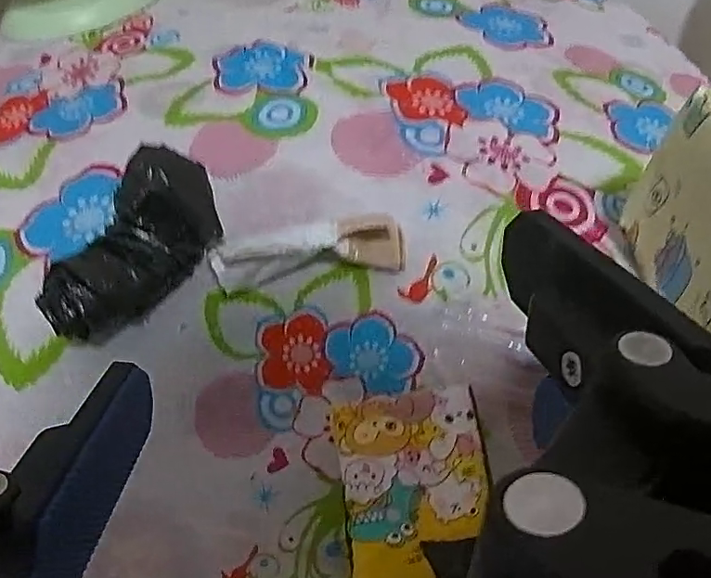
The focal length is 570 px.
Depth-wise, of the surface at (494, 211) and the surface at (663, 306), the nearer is the surface at (663, 306).
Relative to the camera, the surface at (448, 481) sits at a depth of 17.9 cm.
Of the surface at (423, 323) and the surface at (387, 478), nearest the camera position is the surface at (387, 478).
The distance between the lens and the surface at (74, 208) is 28.6 cm.
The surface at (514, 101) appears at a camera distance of 36.4 cm.
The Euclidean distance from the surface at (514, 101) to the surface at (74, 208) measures 28.8 cm.
